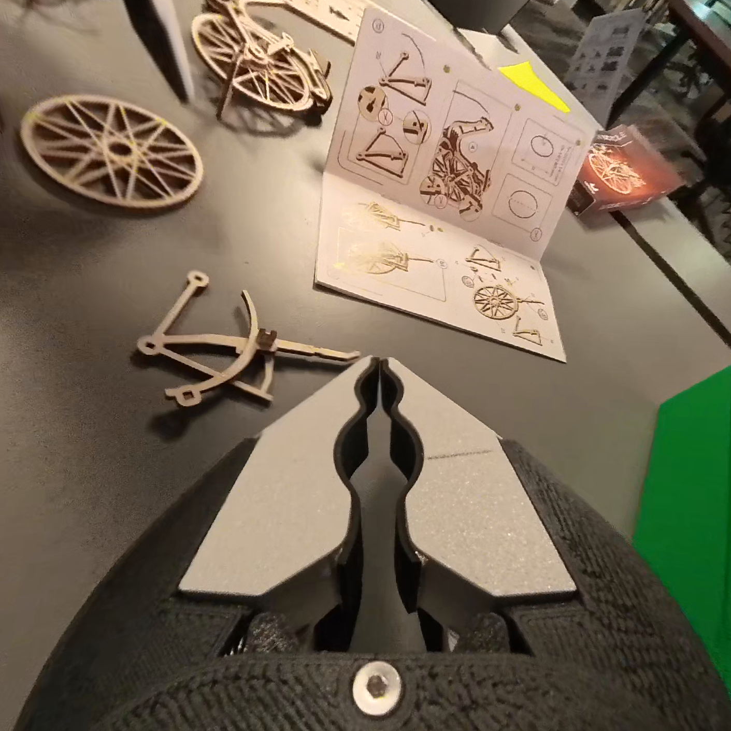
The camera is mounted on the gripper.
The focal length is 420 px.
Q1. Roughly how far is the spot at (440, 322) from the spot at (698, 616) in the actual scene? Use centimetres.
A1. 16.5 cm

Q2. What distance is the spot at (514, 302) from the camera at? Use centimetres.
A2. 26.6 cm

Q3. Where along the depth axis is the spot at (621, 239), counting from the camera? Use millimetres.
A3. 391 mm

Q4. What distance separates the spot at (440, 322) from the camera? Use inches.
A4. 9.0 in

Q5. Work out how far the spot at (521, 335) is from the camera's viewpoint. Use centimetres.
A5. 25.2 cm

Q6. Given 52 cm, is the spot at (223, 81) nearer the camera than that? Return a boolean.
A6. true

